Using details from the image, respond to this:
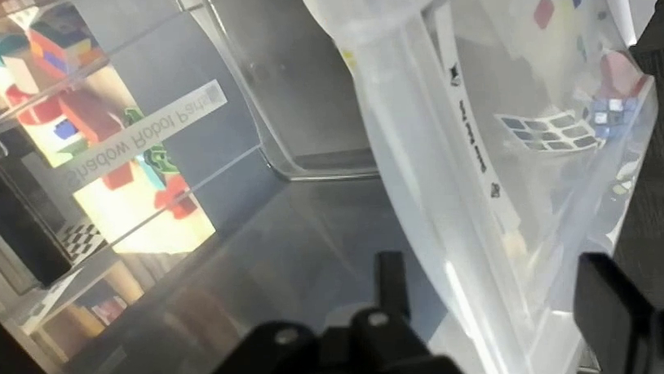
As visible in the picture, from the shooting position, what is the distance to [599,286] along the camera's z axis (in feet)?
0.476

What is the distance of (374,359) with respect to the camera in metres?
0.108

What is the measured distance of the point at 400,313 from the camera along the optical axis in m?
0.129

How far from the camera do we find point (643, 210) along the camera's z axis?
4.899 feet

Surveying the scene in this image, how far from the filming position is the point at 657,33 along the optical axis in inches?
49.39

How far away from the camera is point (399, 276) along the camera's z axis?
14.6 cm

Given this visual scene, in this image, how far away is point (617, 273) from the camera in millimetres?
145

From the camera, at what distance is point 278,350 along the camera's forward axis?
11.1 cm

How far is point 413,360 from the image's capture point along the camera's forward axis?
0.331 feet
